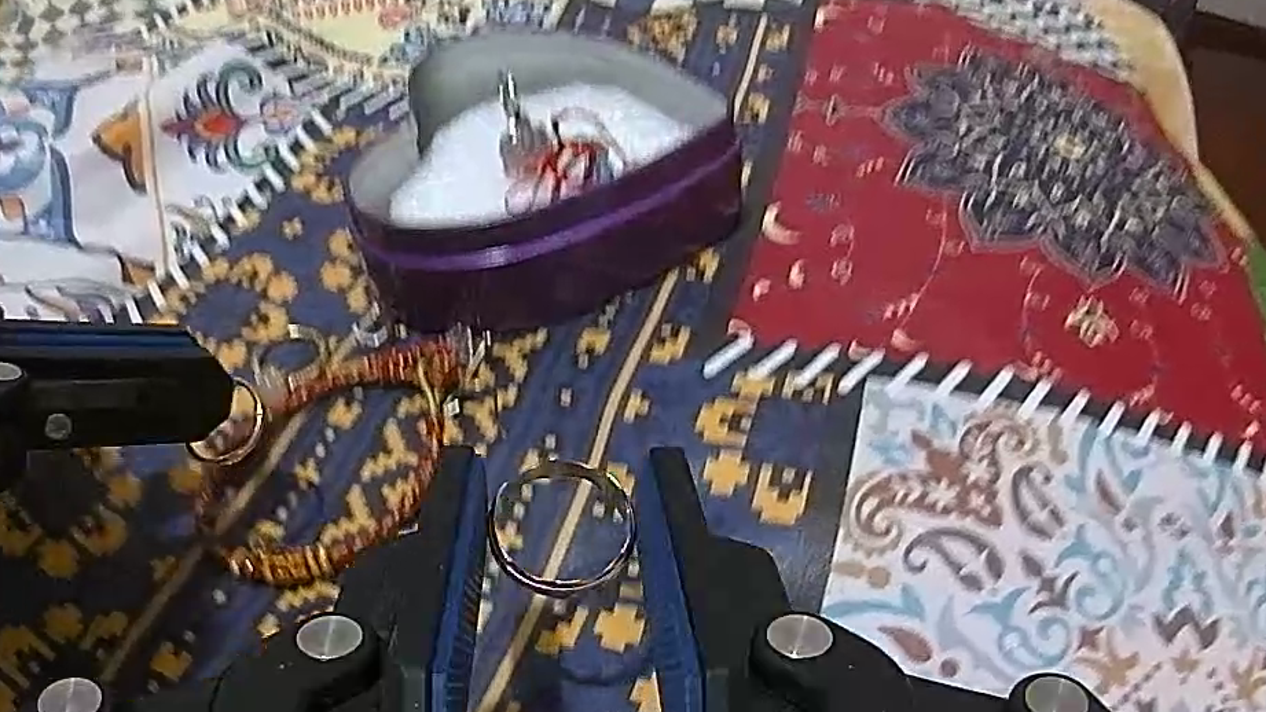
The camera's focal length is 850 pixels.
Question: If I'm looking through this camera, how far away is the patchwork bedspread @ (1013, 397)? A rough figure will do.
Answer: 165 mm

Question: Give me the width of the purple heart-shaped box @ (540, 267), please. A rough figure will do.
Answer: 101 mm

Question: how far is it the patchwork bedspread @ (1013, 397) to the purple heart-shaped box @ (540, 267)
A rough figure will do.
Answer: 112 mm

